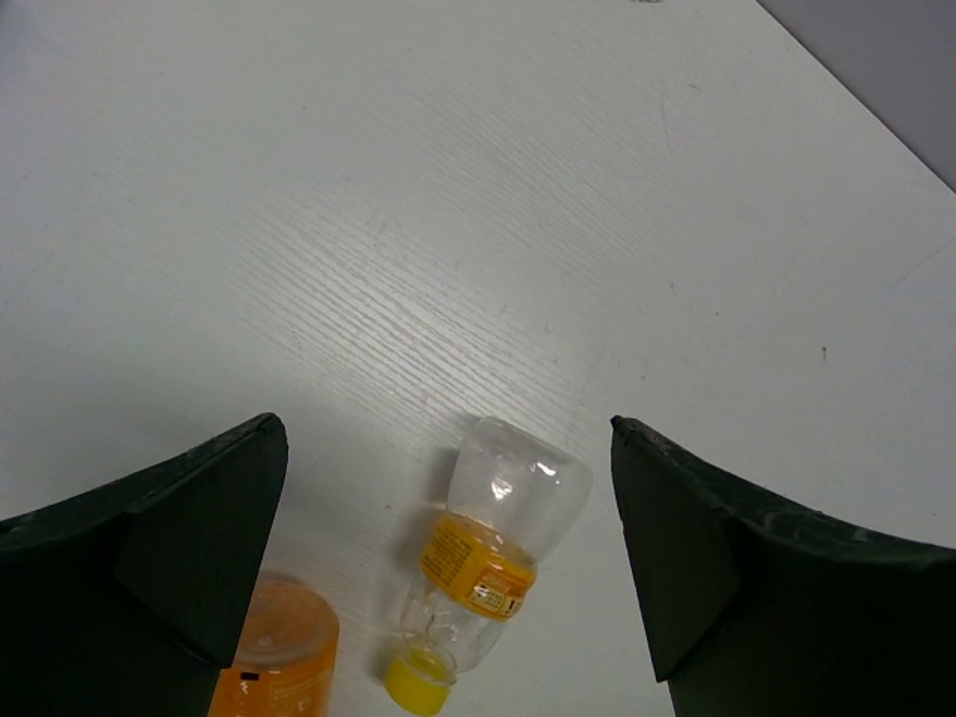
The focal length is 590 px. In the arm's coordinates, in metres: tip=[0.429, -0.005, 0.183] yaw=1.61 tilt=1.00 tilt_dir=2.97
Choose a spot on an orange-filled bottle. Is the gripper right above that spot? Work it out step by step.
Orange-filled bottle: at (280, 672)
Spot straight below the gripper: (359, 419)
Offset right in the picture ≈ -0.038 m
Offset up in the picture ≈ -0.098 m
Picture right, in the arm's axes = (cos(yaw), sin(yaw)) = (cos(1.61), sin(1.61)) = (-0.039, 0.999)
Picture up, in the arm's axes = (-sin(yaw), cos(yaw)) = (-0.999, -0.039)
Move = offset right · picture right + offset up · picture up = -0.038 · (-0.039, 0.999) + (-0.098) · (-0.999, -0.039) = (0.099, -0.034) m
Goal = tip + move = (0.429, -0.005) + (0.099, -0.034) = (0.528, -0.039) m
Distance to move = √(0.099² + (-0.034)²) = 0.105 m
Lined up (within 0.02 m)? 0.105 ≥ 0.02, so no
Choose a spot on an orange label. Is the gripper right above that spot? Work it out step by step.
Orange label: at (486, 574)
Spot straight below the gripper: (359, 419)
Offset right in the picture ≈ 0.051 m
Offset up in the picture ≈ -0.070 m
Picture right, in the arm's axes = (cos(yaw), sin(yaw)) = (cos(1.61), sin(1.61)) = (-0.039, 0.999)
Picture up, in the arm's axes = (-sin(yaw), cos(yaw)) = (-0.999, -0.039)
Move = offset right · picture right + offset up · picture up = 0.051 · (-0.039, 0.999) + (-0.070) · (-0.999, -0.039) = (0.068, 0.054) m
Goal = tip + move = (0.429, -0.005) + (0.068, 0.054) = (0.497, 0.049) m
Distance to move = √(0.068² + 0.054²) = 0.087 m
Lined up (within 0.02 m)? 0.087 ≥ 0.02, so no
